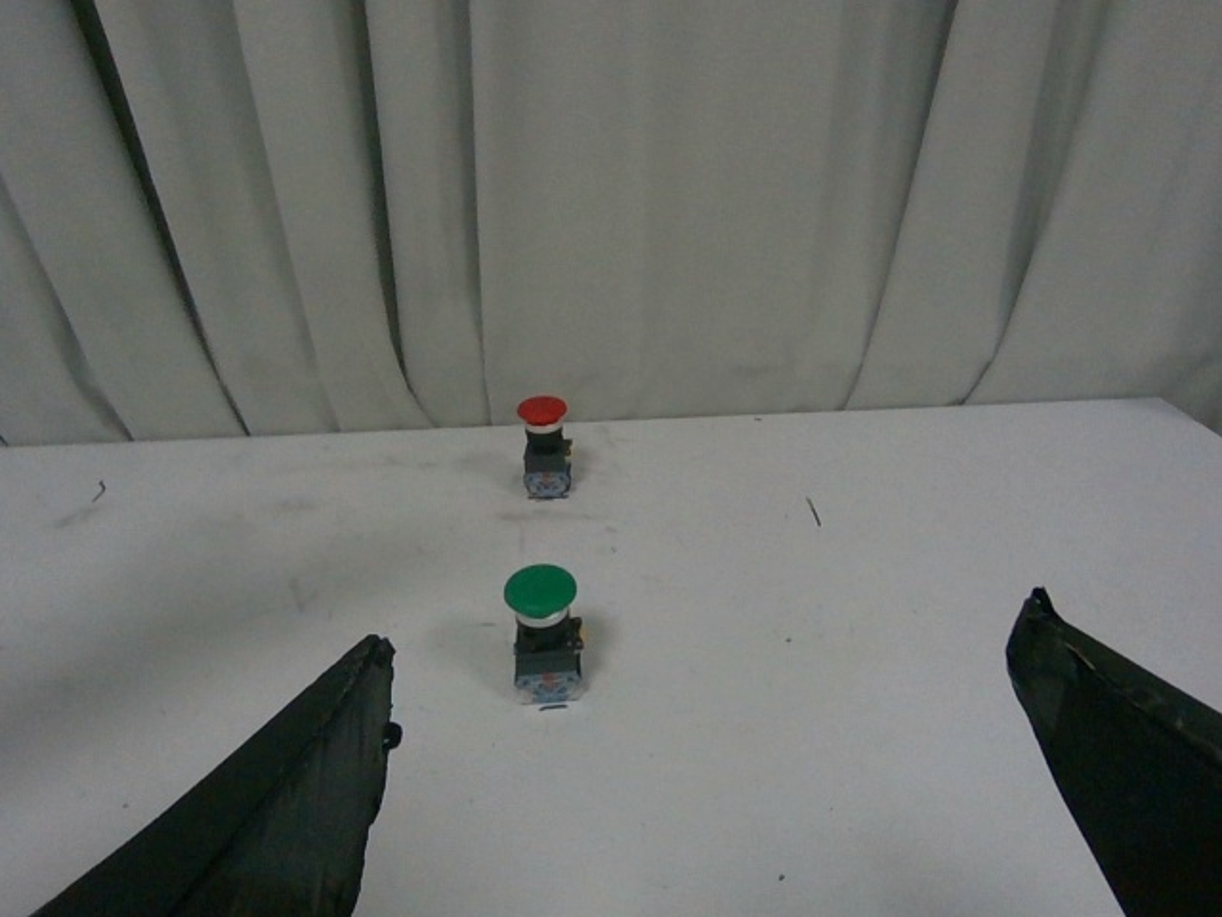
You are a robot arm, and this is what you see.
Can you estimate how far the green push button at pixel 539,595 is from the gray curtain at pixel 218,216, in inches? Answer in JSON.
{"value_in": 16.2}

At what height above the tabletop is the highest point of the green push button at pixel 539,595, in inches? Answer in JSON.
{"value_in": 3.2}

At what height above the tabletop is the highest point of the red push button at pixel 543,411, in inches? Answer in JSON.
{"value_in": 3.0}

